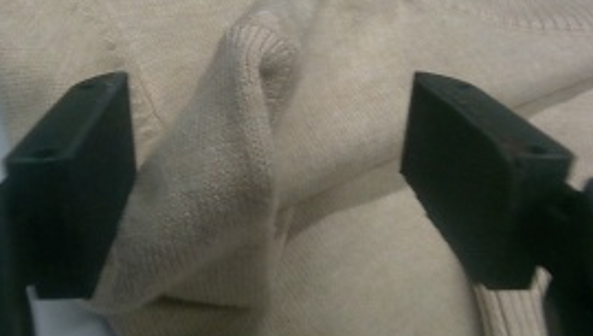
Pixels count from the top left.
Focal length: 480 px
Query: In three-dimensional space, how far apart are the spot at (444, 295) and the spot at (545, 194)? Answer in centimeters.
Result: roughly 6.7 centimeters
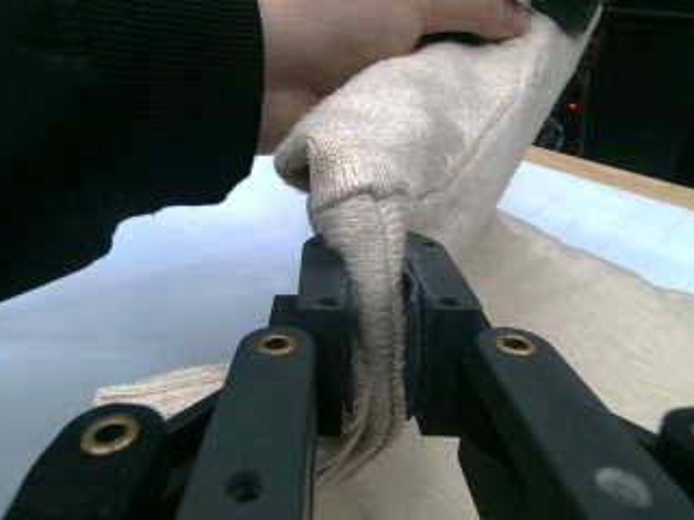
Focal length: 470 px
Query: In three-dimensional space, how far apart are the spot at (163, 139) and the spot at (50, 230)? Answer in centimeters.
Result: roughly 4.0 centimeters
